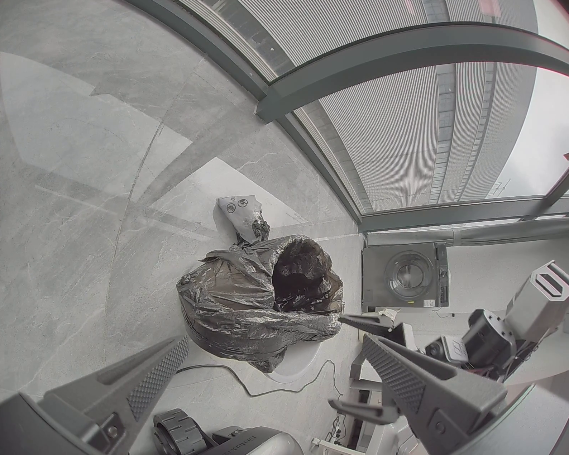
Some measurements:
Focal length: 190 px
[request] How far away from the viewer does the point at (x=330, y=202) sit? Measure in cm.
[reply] 119.0 cm
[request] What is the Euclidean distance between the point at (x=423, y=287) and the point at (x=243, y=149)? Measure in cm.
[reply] 180.7 cm
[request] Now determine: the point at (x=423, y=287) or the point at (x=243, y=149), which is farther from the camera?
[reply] The point at (x=423, y=287)
